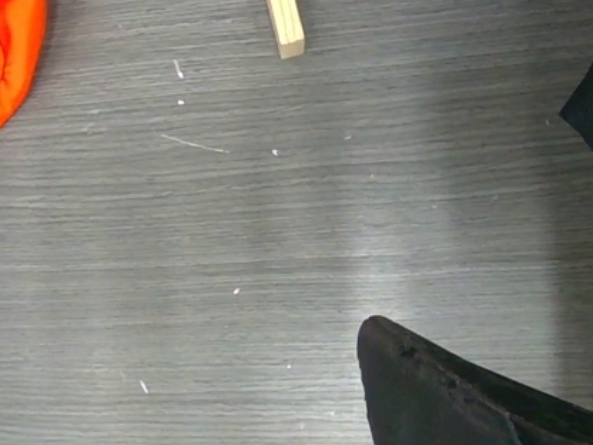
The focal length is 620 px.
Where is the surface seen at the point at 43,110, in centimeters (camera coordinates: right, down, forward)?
(-13.7, -6.1, 31.8)

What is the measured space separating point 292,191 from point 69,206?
0.119 m

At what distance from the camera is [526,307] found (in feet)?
1.037

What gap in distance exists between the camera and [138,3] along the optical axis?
321 millimetres

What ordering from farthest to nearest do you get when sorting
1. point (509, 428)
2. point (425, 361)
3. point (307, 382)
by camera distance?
1. point (307, 382)
2. point (425, 361)
3. point (509, 428)

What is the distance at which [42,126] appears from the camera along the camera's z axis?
0.318 meters

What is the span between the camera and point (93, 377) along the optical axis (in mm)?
312

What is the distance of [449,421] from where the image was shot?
0.346ft

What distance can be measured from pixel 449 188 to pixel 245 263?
0.106 m

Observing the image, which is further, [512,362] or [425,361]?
[512,362]

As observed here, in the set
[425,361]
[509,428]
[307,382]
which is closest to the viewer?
[509,428]

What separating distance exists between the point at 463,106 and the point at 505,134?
24mm

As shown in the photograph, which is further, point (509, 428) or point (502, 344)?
point (502, 344)

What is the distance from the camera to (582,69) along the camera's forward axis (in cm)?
32.2

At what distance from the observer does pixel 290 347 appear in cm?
31.4

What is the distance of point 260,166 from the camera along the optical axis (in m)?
0.318

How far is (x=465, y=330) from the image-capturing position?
0.315 metres

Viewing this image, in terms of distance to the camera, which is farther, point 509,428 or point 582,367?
point 582,367

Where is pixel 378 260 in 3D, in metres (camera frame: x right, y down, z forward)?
(0.039, 0.019, 0.316)

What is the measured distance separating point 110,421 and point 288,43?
21.2cm

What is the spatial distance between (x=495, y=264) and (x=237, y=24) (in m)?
0.175

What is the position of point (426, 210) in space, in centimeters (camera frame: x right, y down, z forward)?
(6.2, -0.6, 31.8)

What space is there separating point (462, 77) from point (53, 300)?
0.779 ft
